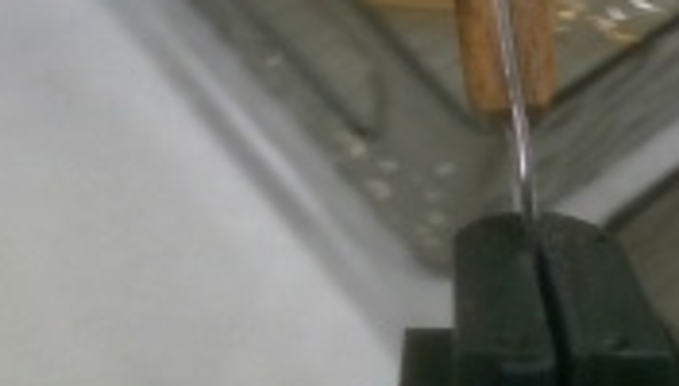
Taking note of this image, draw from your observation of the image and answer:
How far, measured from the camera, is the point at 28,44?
0.925ft

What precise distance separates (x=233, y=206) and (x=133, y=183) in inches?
1.18

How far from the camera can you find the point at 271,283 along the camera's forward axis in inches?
9.50

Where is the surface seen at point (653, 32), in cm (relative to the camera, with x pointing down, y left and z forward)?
(-3.9, -7.6, 19.6)

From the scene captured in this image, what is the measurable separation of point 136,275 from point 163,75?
0.231 ft

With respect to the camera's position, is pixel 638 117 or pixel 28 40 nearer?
pixel 638 117

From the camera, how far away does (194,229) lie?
24.9 centimetres

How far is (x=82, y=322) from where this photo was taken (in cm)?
23.4

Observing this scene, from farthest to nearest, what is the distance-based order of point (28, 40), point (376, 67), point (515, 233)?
1. point (28, 40)
2. point (376, 67)
3. point (515, 233)

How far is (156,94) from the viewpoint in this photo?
274 mm

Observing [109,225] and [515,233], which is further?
[109,225]

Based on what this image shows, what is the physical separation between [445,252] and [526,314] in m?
0.148

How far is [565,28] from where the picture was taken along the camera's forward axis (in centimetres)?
29.2

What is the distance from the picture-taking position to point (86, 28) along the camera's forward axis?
286 millimetres

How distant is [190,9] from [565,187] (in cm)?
13.9

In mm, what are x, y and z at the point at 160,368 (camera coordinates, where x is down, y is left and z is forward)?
(46, 46, 228)

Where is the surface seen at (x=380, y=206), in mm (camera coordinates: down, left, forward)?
(4, -13, 247)

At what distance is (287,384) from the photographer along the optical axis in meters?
0.226

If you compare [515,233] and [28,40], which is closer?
[515,233]

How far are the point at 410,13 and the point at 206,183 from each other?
9.2 centimetres

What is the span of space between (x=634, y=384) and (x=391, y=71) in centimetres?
13.1

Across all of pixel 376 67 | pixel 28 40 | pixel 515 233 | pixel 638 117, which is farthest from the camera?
pixel 28 40

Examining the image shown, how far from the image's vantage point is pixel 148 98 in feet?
0.894
